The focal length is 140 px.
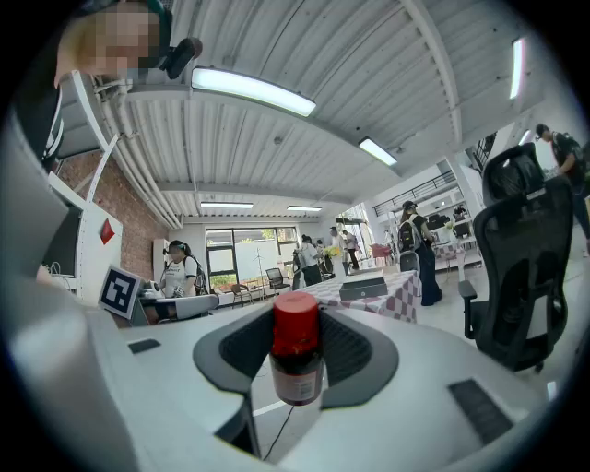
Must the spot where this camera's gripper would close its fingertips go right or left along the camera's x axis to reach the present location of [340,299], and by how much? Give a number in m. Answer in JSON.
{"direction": "right", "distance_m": 0.264}

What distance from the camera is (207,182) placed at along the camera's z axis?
2693mm

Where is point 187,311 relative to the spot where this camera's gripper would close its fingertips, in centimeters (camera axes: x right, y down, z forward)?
(-15.7, 6.7, 5.9)

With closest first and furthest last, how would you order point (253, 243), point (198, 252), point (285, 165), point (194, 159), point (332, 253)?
point (332, 253)
point (194, 159)
point (285, 165)
point (198, 252)
point (253, 243)

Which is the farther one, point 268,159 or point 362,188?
point 362,188

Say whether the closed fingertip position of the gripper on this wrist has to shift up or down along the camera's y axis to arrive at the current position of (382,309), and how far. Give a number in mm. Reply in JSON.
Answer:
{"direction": "down", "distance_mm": 274}

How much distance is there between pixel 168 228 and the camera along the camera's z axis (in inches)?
140.34

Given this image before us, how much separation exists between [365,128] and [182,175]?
3550mm

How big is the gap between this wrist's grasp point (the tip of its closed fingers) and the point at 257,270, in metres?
5.066

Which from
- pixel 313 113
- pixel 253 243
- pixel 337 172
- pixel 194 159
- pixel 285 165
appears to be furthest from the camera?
pixel 253 243

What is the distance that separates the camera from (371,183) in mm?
3933

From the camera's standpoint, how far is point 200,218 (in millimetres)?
4181

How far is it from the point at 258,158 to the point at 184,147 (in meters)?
1.284

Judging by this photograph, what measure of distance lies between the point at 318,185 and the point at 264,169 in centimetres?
167.7

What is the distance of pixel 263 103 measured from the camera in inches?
48.85

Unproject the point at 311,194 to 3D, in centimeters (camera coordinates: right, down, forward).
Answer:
(49.6, -112.9, 409.9)

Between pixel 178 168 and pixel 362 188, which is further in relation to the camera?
pixel 362 188

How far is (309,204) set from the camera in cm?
485.4

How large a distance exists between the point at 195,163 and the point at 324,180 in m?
2.949

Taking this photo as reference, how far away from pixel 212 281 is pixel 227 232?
179.5 centimetres

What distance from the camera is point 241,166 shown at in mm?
2473

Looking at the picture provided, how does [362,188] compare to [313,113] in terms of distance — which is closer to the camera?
[313,113]

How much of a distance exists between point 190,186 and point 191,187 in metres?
0.031

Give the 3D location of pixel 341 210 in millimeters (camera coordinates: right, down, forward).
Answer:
(1808, -841, 5188)

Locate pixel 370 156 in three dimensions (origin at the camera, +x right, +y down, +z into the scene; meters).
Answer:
(1.534, -1.550, 2.429)

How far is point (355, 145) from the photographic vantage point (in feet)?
7.070

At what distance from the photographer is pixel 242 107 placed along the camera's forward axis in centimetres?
120.7
